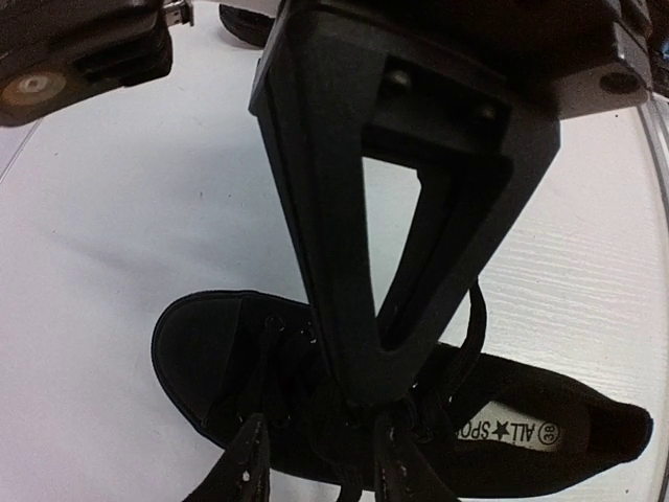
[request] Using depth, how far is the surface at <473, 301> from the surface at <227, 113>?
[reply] Approximately 24.9cm.
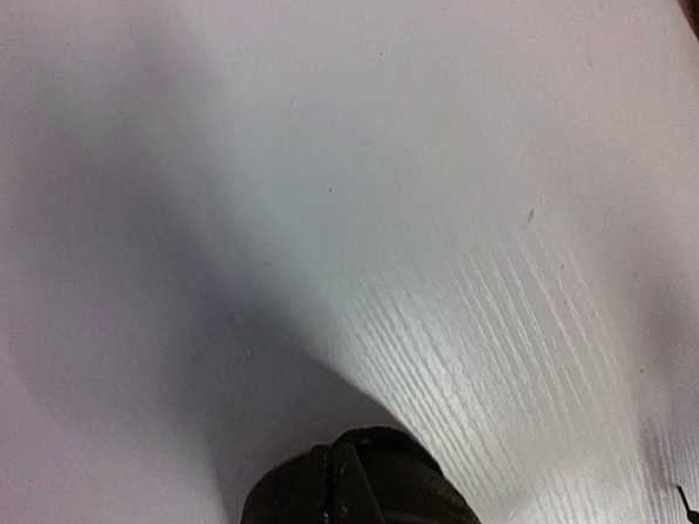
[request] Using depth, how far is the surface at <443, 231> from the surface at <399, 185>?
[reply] Approximately 2.1cm.
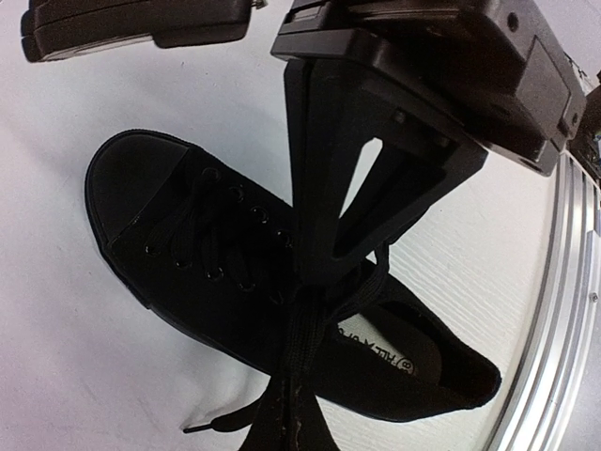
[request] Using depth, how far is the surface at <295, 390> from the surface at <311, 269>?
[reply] Approximately 4.6cm.
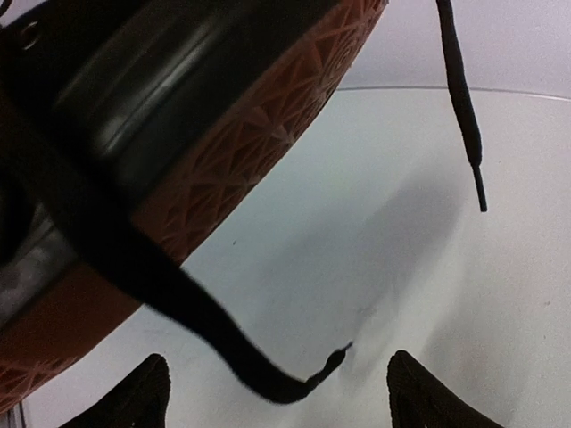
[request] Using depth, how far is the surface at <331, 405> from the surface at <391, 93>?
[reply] Approximately 46.5cm.
